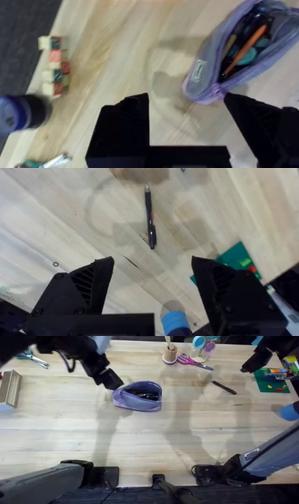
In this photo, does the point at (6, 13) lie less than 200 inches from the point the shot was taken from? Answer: yes
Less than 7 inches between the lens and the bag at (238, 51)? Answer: no
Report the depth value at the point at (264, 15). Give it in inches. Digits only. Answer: 11.5
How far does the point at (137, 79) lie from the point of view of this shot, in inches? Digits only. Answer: 16.0
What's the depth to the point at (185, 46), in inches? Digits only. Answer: 14.4
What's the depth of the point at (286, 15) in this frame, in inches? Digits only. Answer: 10.5
